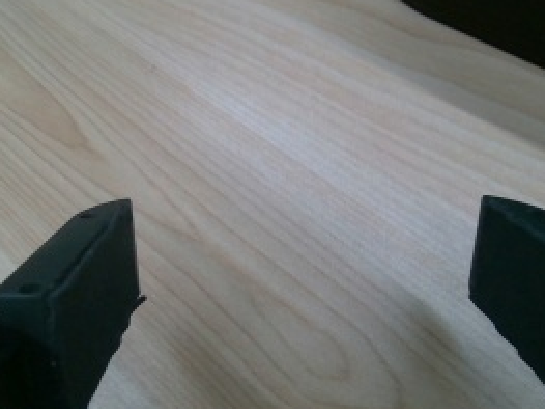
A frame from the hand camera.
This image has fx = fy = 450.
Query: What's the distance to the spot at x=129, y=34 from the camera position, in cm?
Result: 17.1
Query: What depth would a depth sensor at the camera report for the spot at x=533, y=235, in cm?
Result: 7.6
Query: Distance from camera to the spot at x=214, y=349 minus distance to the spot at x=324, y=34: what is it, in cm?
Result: -5.2
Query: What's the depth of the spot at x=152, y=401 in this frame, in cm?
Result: 10.8
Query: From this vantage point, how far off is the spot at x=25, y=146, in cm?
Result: 14.7
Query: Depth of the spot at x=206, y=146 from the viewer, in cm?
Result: 14.3
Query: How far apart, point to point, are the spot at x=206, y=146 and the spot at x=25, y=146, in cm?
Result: 6.1
